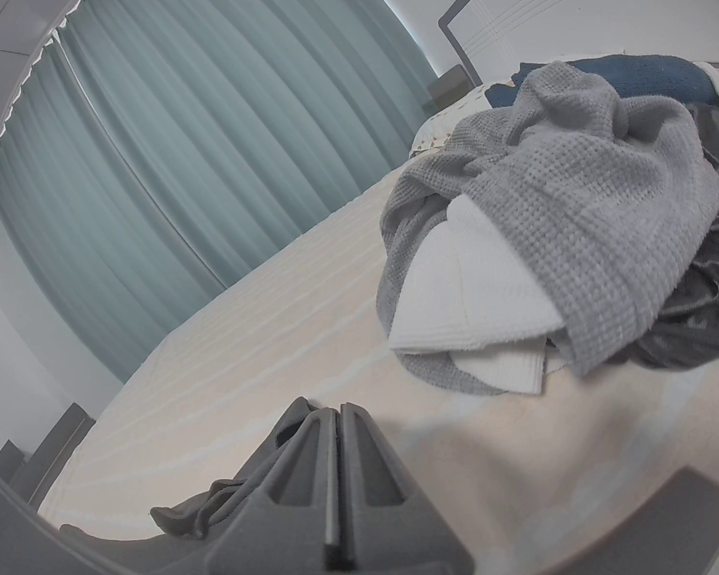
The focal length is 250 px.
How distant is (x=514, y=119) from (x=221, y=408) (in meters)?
0.371

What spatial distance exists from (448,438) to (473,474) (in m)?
0.023

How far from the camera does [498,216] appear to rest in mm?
87

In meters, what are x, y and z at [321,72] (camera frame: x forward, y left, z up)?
(0.993, 0.165, 1.068)

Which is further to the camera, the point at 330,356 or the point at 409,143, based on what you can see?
the point at 409,143

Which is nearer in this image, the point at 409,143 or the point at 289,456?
the point at 289,456

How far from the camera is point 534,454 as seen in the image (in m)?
0.083

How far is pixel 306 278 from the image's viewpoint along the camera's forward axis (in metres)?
0.453

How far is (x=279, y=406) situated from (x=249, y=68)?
4.846 ft

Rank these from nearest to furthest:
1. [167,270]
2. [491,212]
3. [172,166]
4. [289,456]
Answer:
[289,456] < [491,212] < [172,166] < [167,270]

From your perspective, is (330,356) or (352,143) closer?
(330,356)

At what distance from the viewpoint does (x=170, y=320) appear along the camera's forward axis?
4.751 feet

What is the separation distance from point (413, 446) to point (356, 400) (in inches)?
2.20

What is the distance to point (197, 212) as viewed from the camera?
119.2 cm

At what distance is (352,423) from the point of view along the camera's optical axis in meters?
0.080

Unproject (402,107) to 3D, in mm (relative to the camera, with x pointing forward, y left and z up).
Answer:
(1161, -252, 956)

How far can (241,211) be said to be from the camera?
123.3 centimetres

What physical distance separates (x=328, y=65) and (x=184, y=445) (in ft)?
4.961

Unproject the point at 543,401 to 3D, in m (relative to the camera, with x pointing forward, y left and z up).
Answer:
(0.099, -0.087, -0.053)

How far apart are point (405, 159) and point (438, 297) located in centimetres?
136.4

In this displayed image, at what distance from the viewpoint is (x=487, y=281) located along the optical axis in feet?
0.310

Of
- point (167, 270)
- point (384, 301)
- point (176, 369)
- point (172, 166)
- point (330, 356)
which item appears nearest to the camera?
point (384, 301)

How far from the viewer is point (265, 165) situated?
115.1 centimetres
